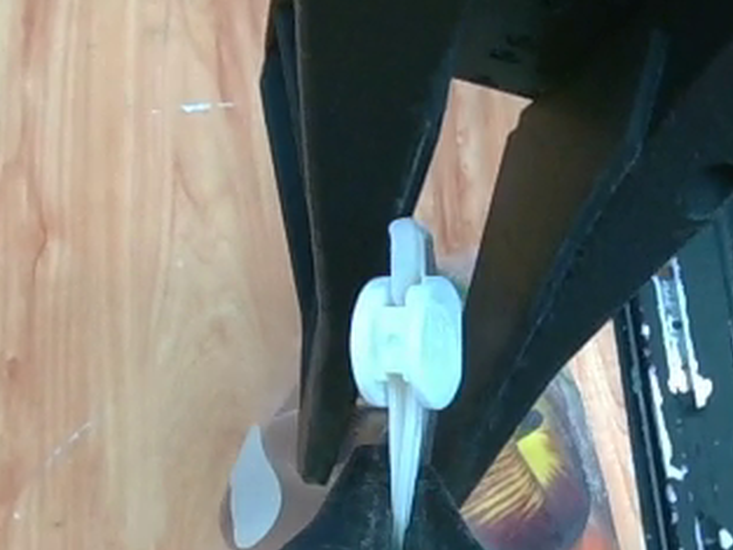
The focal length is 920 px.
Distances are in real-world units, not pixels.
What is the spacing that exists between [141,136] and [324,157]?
1.101ft

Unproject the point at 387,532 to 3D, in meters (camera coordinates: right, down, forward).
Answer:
(0.003, 0.030, 0.105)

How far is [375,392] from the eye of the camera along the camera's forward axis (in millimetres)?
107

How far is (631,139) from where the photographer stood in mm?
113

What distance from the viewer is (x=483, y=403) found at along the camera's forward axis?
14.6cm

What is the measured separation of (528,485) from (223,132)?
28.6cm

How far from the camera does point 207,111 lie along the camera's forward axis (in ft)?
1.434

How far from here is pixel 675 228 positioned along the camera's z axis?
4.77 inches

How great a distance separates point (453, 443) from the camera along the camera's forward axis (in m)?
0.155

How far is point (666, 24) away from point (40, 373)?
341mm

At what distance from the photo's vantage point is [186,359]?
0.396 m

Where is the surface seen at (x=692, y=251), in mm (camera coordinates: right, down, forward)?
(145, -10, 405)

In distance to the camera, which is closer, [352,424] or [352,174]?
[352,174]

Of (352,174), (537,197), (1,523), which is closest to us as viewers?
(352,174)

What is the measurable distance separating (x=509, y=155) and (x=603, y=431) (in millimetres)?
241

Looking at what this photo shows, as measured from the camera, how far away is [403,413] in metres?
0.107

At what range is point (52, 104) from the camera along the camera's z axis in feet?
1.447

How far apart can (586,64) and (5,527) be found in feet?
1.070

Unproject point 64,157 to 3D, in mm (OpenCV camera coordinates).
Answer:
(-138, -53, 432)

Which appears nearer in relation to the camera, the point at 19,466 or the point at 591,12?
the point at 591,12

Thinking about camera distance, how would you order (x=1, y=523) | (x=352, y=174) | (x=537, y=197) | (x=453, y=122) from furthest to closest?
(x=453, y=122) → (x=1, y=523) → (x=537, y=197) → (x=352, y=174)

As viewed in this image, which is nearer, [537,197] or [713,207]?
[713,207]
